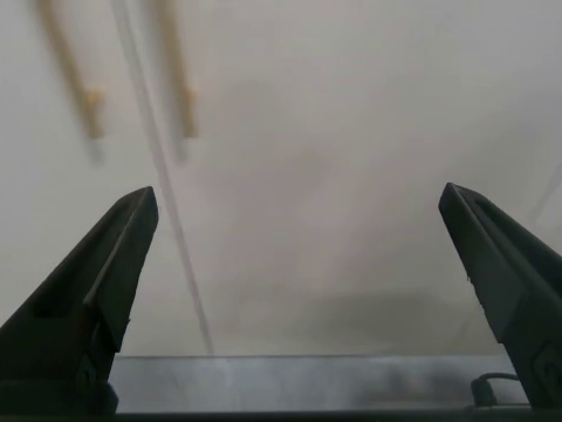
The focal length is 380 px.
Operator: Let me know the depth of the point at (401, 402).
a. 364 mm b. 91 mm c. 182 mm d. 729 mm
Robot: d.
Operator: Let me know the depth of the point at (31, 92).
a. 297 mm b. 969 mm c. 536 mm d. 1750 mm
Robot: a.
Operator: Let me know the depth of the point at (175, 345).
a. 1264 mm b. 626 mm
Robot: b.
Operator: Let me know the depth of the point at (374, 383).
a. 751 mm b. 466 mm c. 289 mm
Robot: a.
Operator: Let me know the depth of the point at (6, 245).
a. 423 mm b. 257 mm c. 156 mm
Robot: a.
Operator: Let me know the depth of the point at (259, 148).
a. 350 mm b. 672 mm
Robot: a.
